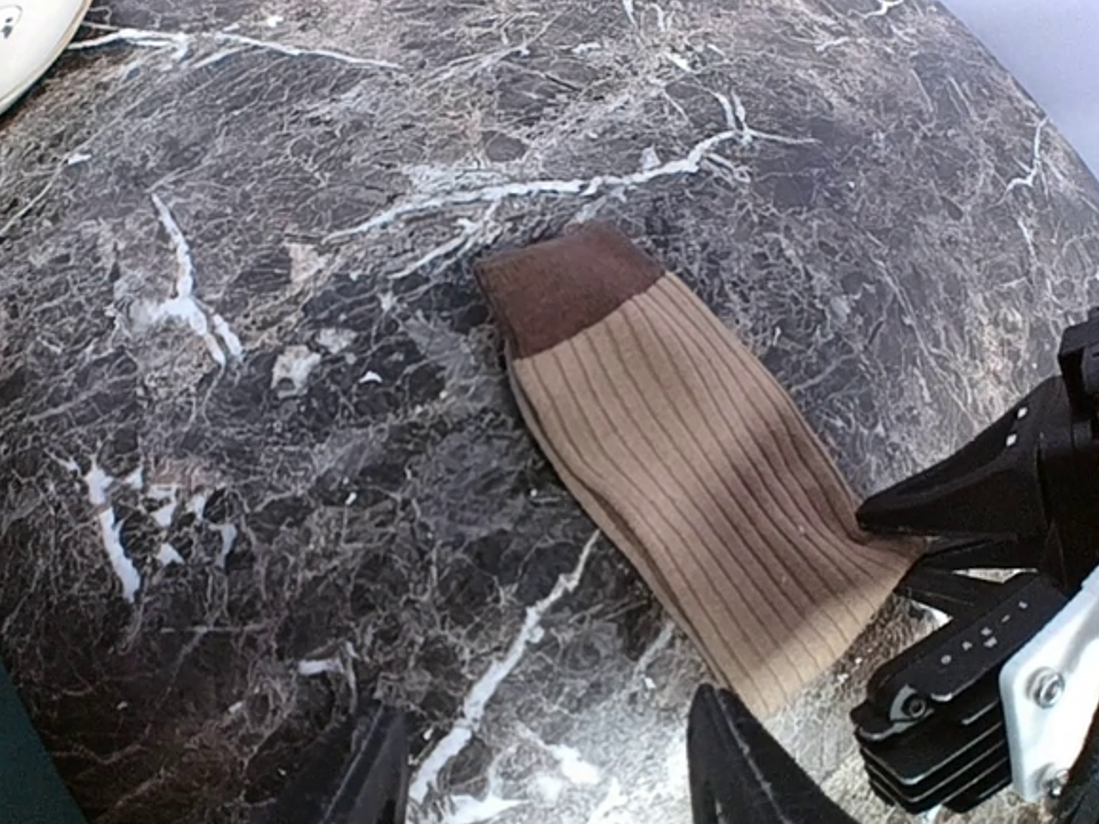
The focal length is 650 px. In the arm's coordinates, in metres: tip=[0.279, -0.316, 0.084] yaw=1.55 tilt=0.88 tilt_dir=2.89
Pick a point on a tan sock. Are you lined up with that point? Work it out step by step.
Tan sock: pixel (666, 427)
Where the gripper would land if lowered vertically: (471, 697)
Gap right in the picture ≈ 0.055 m
Gap up in the picture ≈ 0.076 m
Picture right, in the arm's axes = (cos(yaw), sin(yaw)) = (cos(1.55), sin(1.55)) = (0.021, 1.000)
Picture up, in the arm's axes = (-sin(yaw), cos(yaw)) = (-1.000, 0.021)
Move = gap right * picture right + gap up * picture up = 0.055 * (0.021, 1.000) + 0.076 * (-1.000, 0.021) = (-0.075, 0.057) m
New position = tip + move = (0.279, -0.316) + (-0.075, 0.057) = (0.204, -0.259) m
Distance to move = sqrt((-0.075)^2 + 0.057^2) = 0.094 m
Lined up (within 0.02 m)? 0.094 >= 0.02, so no
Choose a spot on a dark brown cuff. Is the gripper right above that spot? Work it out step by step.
Dark brown cuff: pixel (552, 288)
Where the gripper would land if lowered vertically: (471, 697)
Gap right in the picture ≈ 0.022 m
Gap up in the picture ≈ 0.118 m
Picture right, in the arm's axes = (cos(yaw), sin(yaw)) = (cos(1.55), sin(1.55)) = (0.021, 1.000)
Picture up, in the arm's axes = (-sin(yaw), cos(yaw)) = (-1.000, 0.021)
Move = gap right * picture right + gap up * picture up = 0.022 * (0.021, 1.000) + 0.118 * (-1.000, 0.021) = (-0.118, 0.024) m
New position = tip + move = (0.279, -0.316) + (-0.118, 0.024) = (0.161, -0.292) m
Distance to move = sqrt((-0.118)^2 + 0.024^2) = 0.120 m
Lined up (within 0.02 m)? 0.120 >= 0.02, so no
